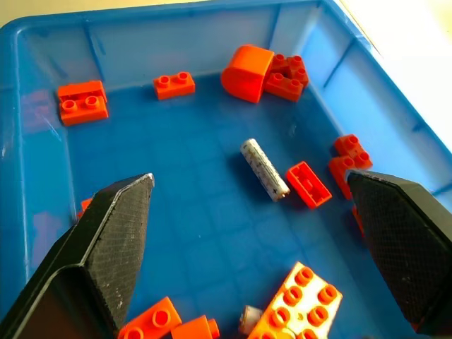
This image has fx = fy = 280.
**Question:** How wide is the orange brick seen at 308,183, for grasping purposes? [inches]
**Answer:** 0.7 in.

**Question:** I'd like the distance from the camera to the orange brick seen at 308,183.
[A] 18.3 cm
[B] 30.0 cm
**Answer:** [A]

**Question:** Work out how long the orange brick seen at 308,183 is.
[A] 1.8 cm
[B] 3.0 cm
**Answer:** [B]

